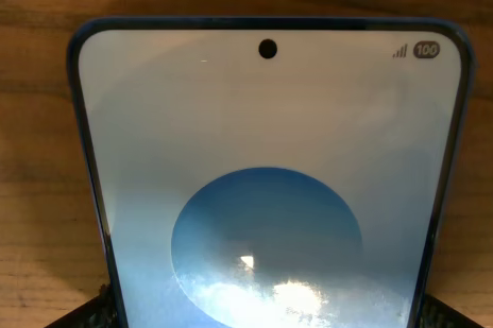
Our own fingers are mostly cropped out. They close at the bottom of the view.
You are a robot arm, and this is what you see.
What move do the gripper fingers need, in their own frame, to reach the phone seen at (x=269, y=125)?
right by 2 mm / up by 54 mm / back by 5 mm
